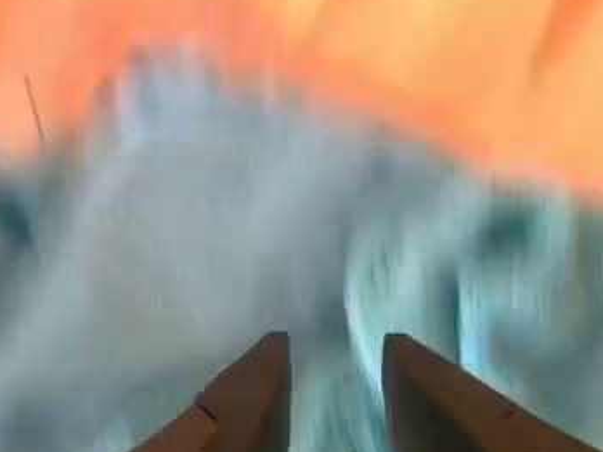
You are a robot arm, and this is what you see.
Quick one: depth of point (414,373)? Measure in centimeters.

8.5 centimeters

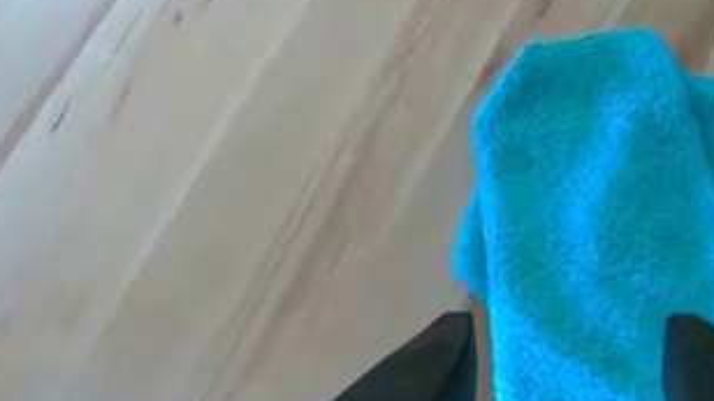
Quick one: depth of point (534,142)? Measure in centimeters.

29.4 centimeters

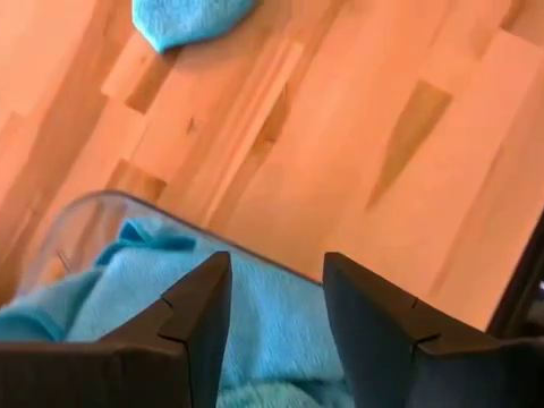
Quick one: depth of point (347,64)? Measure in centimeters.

30.6 centimeters

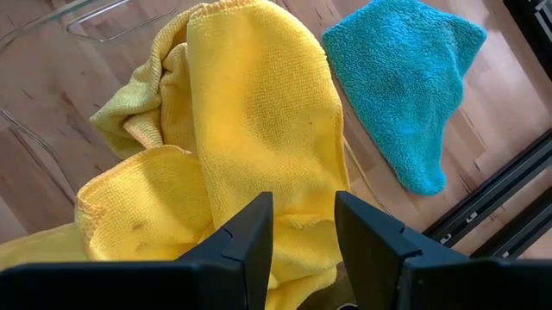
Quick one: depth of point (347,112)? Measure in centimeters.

28.8 centimeters

